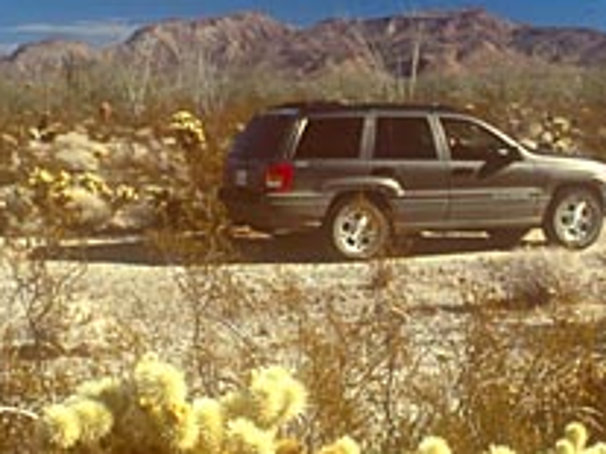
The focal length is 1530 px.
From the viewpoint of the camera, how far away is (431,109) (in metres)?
13.7

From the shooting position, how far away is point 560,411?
548cm

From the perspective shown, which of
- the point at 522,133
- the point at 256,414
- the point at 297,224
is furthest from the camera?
the point at 522,133

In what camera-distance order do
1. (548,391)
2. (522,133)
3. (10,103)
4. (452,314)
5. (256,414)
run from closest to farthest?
(256,414), (548,391), (452,314), (522,133), (10,103)

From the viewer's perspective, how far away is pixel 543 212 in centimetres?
1399

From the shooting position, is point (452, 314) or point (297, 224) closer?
point (452, 314)

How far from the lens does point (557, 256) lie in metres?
12.4

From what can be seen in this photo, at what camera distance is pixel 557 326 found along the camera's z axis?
5.89 meters

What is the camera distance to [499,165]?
13723 mm

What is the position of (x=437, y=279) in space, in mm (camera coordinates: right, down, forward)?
(1064, 412, 11952)

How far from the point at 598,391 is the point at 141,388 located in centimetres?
334

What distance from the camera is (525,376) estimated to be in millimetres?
5554

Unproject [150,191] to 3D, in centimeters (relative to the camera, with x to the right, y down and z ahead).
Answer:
(-164, -39, 1705)

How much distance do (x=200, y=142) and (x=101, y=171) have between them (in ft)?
16.1

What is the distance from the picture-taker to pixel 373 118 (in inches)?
525

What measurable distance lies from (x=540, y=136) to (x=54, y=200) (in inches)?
690

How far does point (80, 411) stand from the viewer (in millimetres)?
2609

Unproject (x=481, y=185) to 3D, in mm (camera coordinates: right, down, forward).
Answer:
(1610, -367, 13648)

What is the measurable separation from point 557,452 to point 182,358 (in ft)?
16.0

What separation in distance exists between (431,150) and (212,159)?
3625 mm

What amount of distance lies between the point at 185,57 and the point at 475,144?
4579cm

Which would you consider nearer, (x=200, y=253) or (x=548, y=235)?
(x=200, y=253)

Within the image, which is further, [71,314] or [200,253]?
[200,253]
